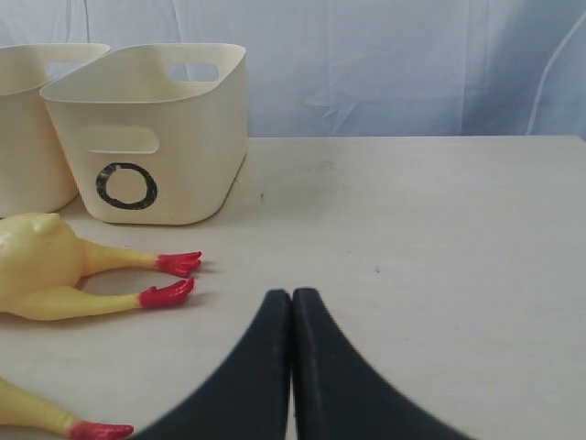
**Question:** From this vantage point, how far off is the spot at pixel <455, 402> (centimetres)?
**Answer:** Roughly 30.3 cm

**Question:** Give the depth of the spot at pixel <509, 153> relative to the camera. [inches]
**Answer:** Roughly 24.5 in

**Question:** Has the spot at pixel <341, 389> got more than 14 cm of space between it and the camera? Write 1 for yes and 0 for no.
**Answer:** 0

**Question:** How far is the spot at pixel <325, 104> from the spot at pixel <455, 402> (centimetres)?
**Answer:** Roughly 56.1 cm

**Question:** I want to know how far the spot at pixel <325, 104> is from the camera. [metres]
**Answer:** Roughly 0.775 m

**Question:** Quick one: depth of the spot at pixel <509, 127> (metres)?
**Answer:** Roughly 0.767 m

